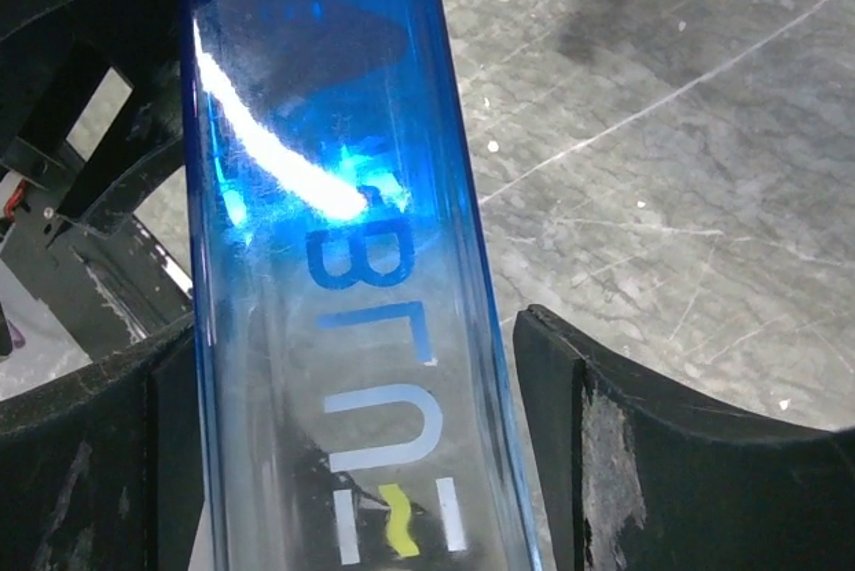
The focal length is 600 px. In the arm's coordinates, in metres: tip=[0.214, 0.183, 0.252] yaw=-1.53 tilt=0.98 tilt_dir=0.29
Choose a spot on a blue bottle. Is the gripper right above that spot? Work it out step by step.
Blue bottle: at (366, 471)
Going straight down, the gripper lands at: (376, 312)
Error right in the picture ≈ 0.013 m
Error up in the picture ≈ -0.027 m
Picture right, in the arm's axes = (cos(yaw), sin(yaw)) = (cos(-1.53), sin(-1.53)) = (0.041, -0.999)
Picture up, in the arm's axes = (-sin(yaw), cos(yaw)) = (0.999, 0.041)
Move = error right × picture right + error up × picture up = 0.013 × (0.041, -0.999) + (-0.027) × (0.999, 0.041) = (-0.026, -0.014) m
Goal = tip + move = (0.214, 0.183) + (-0.026, -0.014) = (0.188, 0.169) m
Length of the move = √((-0.026)² + (-0.014)²) = 0.030 m
Lined up (within 0.02 m)? 0.030 ≥ 0.02, so no
